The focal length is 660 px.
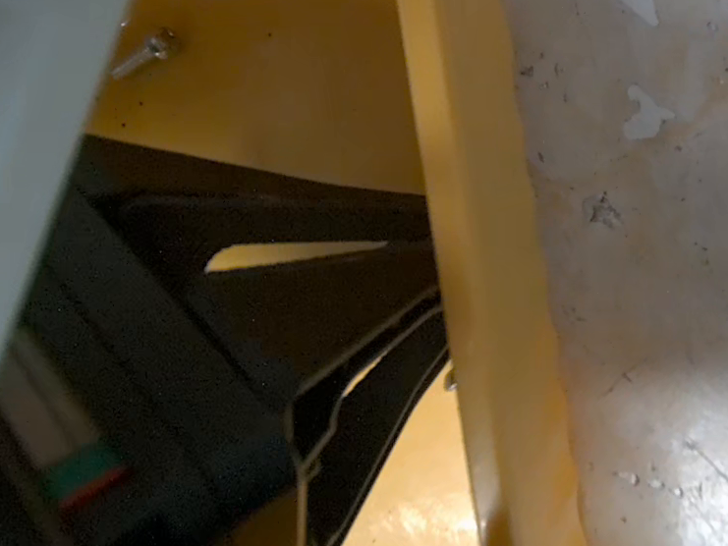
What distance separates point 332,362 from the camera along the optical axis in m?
0.111

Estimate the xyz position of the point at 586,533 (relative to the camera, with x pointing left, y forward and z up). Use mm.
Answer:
(-55, 157, -60)

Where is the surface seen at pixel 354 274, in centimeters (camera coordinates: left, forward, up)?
(0.0, 13.0, 0.0)

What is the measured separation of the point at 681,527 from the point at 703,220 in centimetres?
6.8

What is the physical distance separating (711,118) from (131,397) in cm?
11.8

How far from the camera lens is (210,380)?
0.305ft

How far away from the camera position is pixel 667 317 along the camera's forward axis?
0.140 meters

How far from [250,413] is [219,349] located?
11 mm

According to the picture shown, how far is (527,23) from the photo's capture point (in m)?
0.149

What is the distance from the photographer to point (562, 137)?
14.8 centimetres

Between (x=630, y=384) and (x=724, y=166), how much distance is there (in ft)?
0.171

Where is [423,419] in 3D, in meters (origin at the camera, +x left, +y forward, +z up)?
(-0.017, 0.177, -0.035)

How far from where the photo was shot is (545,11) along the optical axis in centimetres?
14.6

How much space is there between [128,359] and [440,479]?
10.4 cm

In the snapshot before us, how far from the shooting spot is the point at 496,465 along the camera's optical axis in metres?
0.102

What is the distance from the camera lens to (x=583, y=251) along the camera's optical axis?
14.9 centimetres

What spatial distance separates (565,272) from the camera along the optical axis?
151 mm
